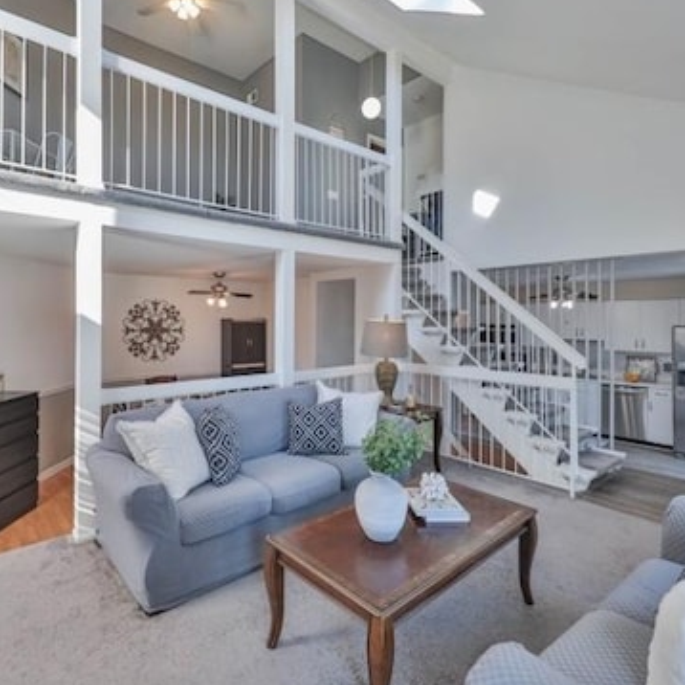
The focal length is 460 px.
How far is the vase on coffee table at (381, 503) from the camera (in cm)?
199.4
